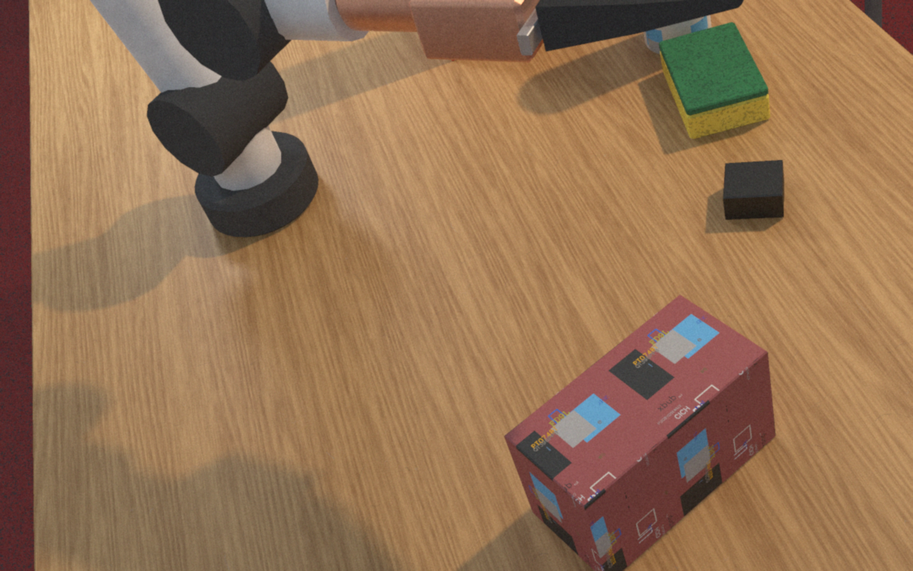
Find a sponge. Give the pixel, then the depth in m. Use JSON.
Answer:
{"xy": [714, 81], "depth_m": 0.824}

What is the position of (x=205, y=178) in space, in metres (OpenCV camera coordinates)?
(-0.196, -0.083, 0.890)

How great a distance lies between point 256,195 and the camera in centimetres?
85.9

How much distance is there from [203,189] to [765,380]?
18.58 inches

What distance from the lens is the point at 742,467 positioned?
2.075 ft

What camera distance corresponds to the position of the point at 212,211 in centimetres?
86.9

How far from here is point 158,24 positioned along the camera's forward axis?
784mm

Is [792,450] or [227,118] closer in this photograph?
[792,450]

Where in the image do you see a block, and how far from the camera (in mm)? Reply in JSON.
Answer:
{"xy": [754, 190], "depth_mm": 748}

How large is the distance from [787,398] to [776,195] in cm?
15.1

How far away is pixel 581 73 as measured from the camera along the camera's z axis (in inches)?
36.18

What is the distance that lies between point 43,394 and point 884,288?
1.892ft

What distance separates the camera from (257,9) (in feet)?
2.002

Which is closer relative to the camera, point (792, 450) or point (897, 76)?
point (792, 450)

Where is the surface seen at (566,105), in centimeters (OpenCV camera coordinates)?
(8.7, -14.1, 89.5)

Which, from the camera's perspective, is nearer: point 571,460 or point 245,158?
point 571,460

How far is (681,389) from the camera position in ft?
1.921

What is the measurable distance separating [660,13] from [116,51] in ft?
2.516

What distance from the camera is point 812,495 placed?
61.0 centimetres
